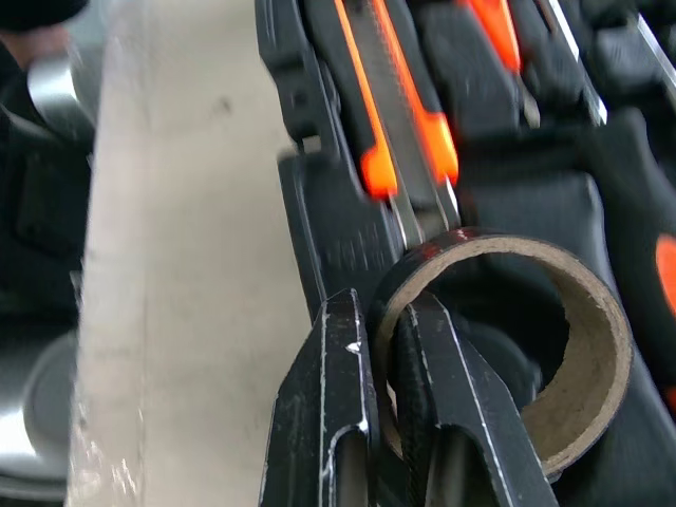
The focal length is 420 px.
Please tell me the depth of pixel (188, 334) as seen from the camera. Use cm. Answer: 13.8 cm
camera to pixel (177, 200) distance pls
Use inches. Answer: 6.1 in
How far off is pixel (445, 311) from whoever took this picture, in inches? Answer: 3.1 in
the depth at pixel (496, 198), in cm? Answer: 11.6 cm
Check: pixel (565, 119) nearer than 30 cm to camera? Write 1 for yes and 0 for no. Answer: 1
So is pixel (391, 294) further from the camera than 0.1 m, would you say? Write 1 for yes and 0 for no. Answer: 0
